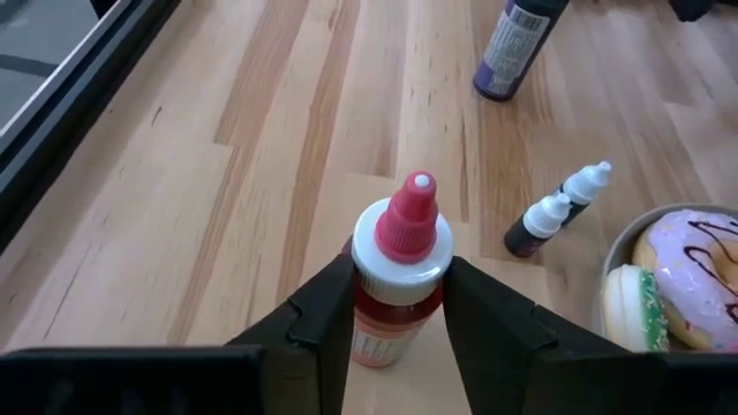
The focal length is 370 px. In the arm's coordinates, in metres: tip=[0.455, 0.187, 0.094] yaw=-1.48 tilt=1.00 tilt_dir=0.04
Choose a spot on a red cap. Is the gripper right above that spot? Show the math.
Red cap: pixel (406, 225)
Where the gripper would land: (406, 275)
Error right in the image ≈ -0.004 m
Error up in the image ≈ 0.000 m
Image right, in the arm's axes = (cos(yaw), sin(yaw)) = (cos(-1.48), sin(-1.48)) = (0.091, -0.996)
Image up, in the arm's axes = (-sin(yaw), cos(yaw)) = (0.996, 0.091)
Move = error right · image right + error up · image up = -0.004 · (0.091, -0.996) + 0.000 · (0.996, 0.091) = (0.000, 0.004) m
New position = tip + move = (0.455, 0.187) + (0.000, 0.004) = (0.455, 0.191) m
Length of the move = √(0.000² + 0.004²) = 0.004 m
Lined up (within 0.02 m)? 0.004 < 0.02, so yes
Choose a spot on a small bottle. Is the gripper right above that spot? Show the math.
Small bottle: pixel (536, 226)
Where the gripper would land: (406, 275)
Error right in the image ≈ 0.078 m
Error up in the image ≈ 0.057 m
Image right, in the arm's axes = (cos(yaw), sin(yaw)) = (cos(-1.48), sin(-1.48)) = (0.091, -0.996)
Image up, in the arm's axes = (-sin(yaw), cos(yaw)) = (0.996, 0.091)
Move = error right · image right + error up · image up = 0.078 · (0.091, -0.996) + 0.057 · (0.996, 0.091) = (0.064, -0.073) m
New position = tip + move = (0.455, 0.187) + (0.064, -0.073) = (0.519, 0.114) m
Length of the move = √(0.064² + (-0.073)²) = 0.097 m
Lined up (within 0.02 m)? 0.097 ≥ 0.02, so no
